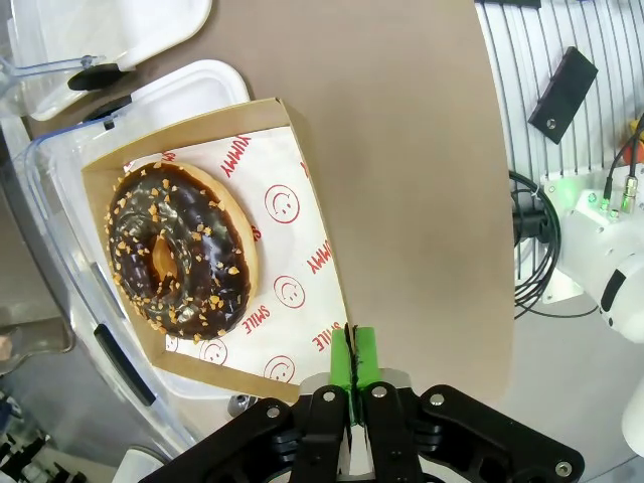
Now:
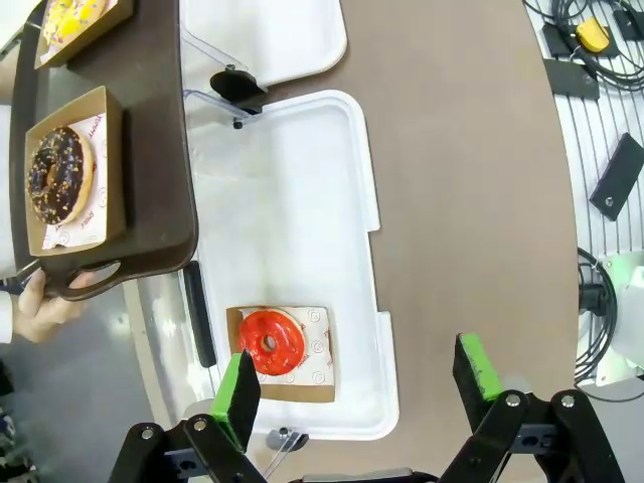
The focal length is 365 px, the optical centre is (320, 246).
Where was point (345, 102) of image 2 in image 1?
[217, 71]
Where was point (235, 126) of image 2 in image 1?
[107, 127]
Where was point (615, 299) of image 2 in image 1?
[558, 226]
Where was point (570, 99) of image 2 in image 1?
[504, 8]
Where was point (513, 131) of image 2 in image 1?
[431, 74]
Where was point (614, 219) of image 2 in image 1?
[557, 142]
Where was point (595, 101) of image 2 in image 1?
[535, 10]
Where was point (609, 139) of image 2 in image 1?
[551, 53]
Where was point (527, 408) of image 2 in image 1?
on the gripper
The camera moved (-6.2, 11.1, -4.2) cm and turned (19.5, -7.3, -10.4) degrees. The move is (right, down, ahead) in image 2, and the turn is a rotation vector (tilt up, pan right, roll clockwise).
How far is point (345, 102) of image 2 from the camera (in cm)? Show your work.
In image 1: (217, 71)
Lens distortion: too large to triangulate
Depth by eye ≈ 41.8 cm
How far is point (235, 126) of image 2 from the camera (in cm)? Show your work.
In image 1: (107, 127)
Lens distortion: too large to triangulate
Depth by eye ≈ 43.8 cm
